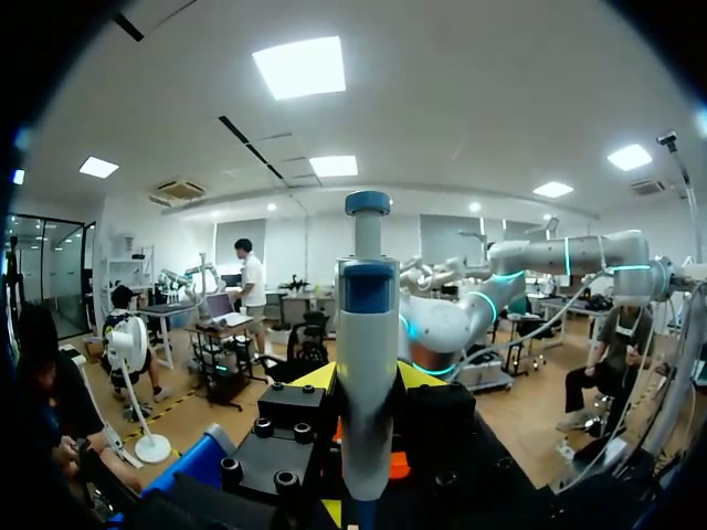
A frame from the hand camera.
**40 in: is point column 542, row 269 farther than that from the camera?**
No

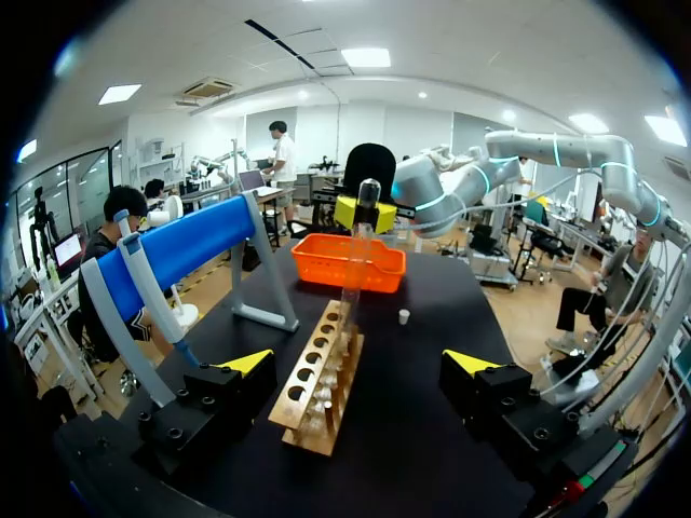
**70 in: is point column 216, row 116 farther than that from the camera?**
Yes

